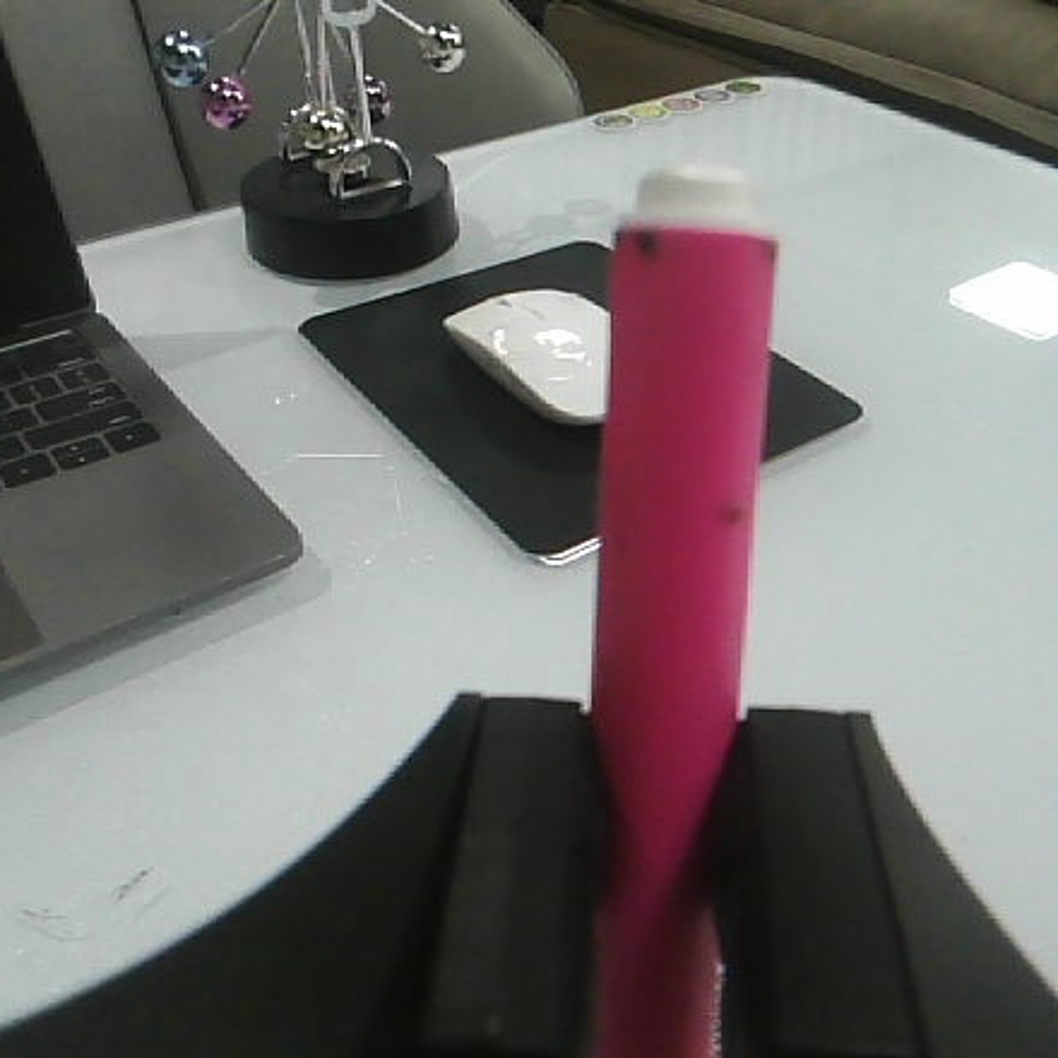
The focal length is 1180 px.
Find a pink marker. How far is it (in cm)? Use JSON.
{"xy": [693, 270], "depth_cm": 9.7}
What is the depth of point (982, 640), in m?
0.38
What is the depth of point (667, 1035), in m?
0.12
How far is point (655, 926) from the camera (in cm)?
11.2
